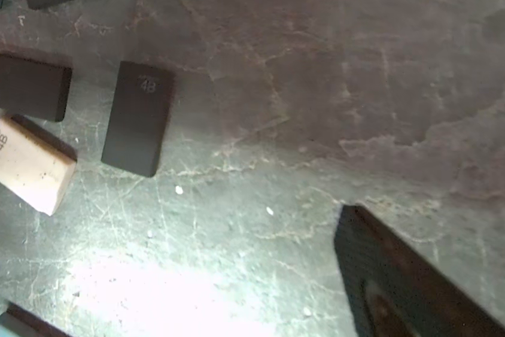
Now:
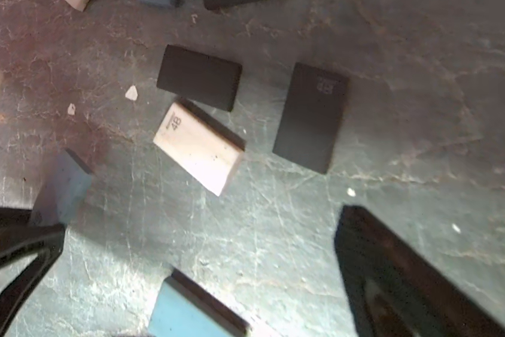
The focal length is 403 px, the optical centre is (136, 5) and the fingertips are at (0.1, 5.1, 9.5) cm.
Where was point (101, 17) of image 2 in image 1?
out of view
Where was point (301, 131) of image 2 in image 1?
[129, 133]
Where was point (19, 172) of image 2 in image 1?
out of view
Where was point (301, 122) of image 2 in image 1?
[129, 124]
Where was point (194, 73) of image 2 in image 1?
[20, 82]
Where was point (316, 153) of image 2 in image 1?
[145, 154]
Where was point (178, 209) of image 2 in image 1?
[11, 236]
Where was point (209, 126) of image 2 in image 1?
[39, 139]
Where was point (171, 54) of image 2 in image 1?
out of view
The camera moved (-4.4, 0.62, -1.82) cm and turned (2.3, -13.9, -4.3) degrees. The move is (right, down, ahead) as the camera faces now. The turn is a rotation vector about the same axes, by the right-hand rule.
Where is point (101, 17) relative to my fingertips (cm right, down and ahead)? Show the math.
Same point in image 1: out of view, so can't triangulate
Depth: about 28.0 cm
Right of the camera = (x - centre x) * depth / focal length = (101 - 136) * 28.0 / 403 = -2.4 cm
Down from the camera = (y - centre y) * depth / focal length = (17 - 5) * 28.0 / 403 = 0.8 cm
From the fingertips = (right, down, depth) - fingertips = (-2.4, 0.8, 28.0) - (0.1, 5.1, 9.5) = (-2.5, -4.3, 18.5) cm
Between the fingers? no
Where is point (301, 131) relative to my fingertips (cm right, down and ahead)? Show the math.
Same point in image 1: (129, 133)
Lens distortion: small
Corrected for the turn = (129, 133) rotated by (-2.3, 13.9, 4.3) degrees = (218, 157)
Parallax in x = 218 - 301 = -83 px
Pixels from centre = 218 - 136 = 82 px
Depth = (focal length * move right - pixels from centre * move ahead) / parallax = (403 * (-4.4) - 82 * (-1.82)) / (-83) = (-1773.2 - (-149.24)) / (-83) = -1623.96 / (-83) = 19.6 cm
Right of the camera: about 8.0 cm
Down from the camera: about 5.7 cm
From the fingertips = (right, down, depth) - fingertips = (8.0, 5.7, 19.6) - (0.1, 5.1, 9.5) = (7.9, 0.6, 10.1) cm
Between the fingers? no
